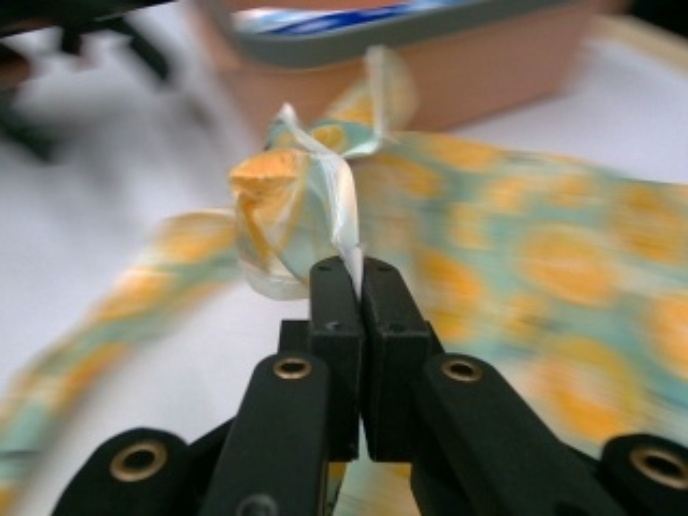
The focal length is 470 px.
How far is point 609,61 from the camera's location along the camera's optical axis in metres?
0.396

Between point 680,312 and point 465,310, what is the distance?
93mm

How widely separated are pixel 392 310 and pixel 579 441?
14.5 centimetres

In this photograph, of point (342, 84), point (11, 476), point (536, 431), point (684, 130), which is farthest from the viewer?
point (684, 130)

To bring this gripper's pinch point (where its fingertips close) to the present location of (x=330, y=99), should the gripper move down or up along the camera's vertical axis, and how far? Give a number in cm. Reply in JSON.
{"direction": "up", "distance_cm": 9.1}

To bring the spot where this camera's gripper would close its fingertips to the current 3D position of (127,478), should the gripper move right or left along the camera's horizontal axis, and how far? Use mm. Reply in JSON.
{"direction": "left", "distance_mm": 23}

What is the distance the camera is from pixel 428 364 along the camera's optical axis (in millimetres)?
72

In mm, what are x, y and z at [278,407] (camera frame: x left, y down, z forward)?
(9, 20, 61)

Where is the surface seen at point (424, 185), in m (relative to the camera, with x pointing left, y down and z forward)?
(-0.045, -0.041, 0.272)

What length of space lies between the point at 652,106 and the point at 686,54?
0.129 metres

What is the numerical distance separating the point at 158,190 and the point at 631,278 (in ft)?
0.846

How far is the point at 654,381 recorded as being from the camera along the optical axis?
20.1cm

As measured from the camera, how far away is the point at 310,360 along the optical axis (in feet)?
0.235

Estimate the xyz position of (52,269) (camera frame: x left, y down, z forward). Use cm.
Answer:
(15.5, 0.6, 23.5)

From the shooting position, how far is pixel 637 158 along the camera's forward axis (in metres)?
0.308

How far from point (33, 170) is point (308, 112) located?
0.187m

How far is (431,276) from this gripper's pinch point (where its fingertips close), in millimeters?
128

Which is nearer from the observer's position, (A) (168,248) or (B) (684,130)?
(A) (168,248)

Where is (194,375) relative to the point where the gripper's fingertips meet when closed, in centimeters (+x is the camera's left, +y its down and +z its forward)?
(6.4, 4.5, 8.7)

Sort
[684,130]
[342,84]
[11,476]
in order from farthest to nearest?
[684,130], [342,84], [11,476]

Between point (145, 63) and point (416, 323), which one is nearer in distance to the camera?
point (416, 323)

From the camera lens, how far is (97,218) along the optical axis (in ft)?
0.855

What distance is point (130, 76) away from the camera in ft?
1.186

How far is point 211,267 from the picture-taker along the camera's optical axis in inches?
9.26

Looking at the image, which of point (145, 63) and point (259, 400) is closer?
point (259, 400)

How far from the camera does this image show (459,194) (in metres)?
0.269

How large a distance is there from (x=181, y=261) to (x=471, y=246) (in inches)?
5.82
